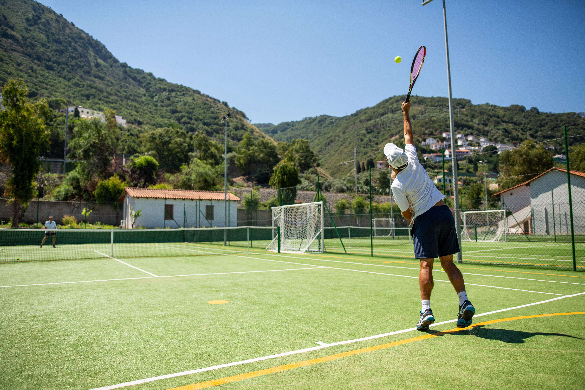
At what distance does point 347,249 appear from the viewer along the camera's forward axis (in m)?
19.0

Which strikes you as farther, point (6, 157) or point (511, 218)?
point (511, 218)

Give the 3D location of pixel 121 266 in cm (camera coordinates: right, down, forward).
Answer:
(-541, 225, 1118)

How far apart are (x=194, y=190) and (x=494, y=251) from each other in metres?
29.7

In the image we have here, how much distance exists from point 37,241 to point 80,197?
1733 cm

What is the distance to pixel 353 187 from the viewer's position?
205 feet

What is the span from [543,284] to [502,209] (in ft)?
95.4

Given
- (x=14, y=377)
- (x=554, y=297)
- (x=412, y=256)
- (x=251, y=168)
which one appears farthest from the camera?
(x=251, y=168)

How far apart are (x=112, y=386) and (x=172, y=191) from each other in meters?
35.0

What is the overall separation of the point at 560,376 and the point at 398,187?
6.69 feet

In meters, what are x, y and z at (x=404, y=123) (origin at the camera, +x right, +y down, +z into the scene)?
(1.32, -0.85, 4.18)

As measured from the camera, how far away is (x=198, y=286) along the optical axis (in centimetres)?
715

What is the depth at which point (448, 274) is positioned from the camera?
3.89 m

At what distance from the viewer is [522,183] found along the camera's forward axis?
3859 centimetres

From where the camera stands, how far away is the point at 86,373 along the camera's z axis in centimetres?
281

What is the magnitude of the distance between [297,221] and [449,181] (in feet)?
121

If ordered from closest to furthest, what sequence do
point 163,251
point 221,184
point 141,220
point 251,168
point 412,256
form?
1. point 412,256
2. point 163,251
3. point 141,220
4. point 221,184
5. point 251,168

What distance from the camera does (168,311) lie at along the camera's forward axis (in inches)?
195

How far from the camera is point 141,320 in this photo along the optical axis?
447 cm

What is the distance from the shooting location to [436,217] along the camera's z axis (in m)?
3.83

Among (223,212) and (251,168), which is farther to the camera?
(251,168)

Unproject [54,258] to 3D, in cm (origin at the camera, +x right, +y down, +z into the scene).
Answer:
(-939, 250, 1395)

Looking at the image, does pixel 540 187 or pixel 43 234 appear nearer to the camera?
pixel 43 234
